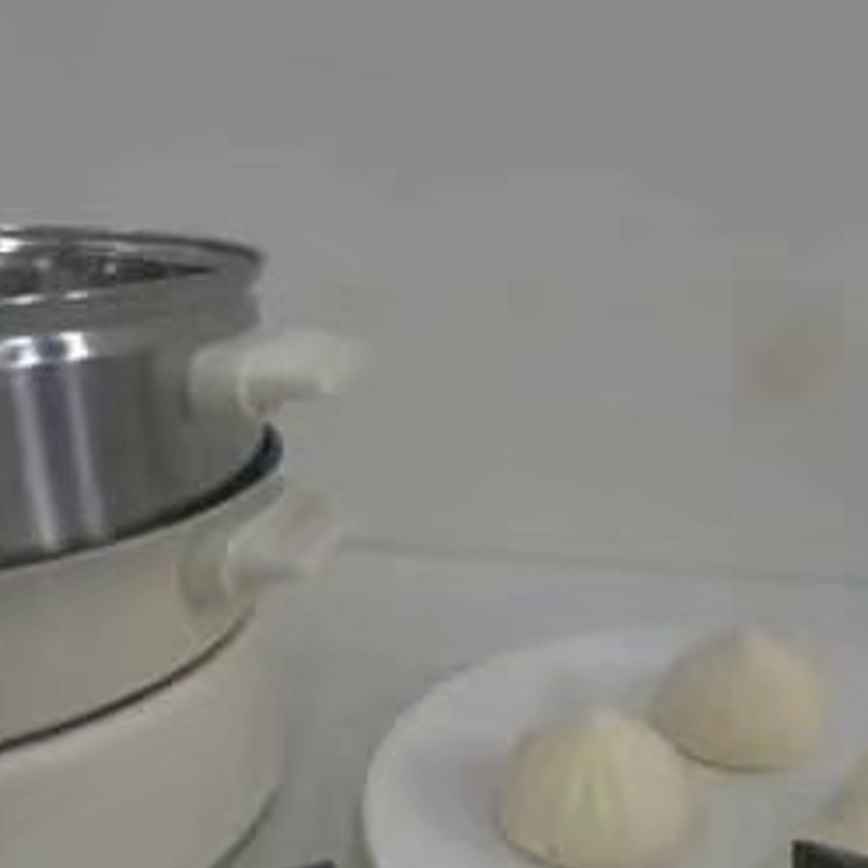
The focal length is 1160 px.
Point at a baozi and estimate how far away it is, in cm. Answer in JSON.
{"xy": [603, 792], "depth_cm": 45.2}
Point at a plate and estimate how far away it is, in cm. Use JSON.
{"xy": [442, 820], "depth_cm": 46.4}
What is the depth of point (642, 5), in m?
0.65
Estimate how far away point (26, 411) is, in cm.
32.8
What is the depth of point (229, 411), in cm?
37.9
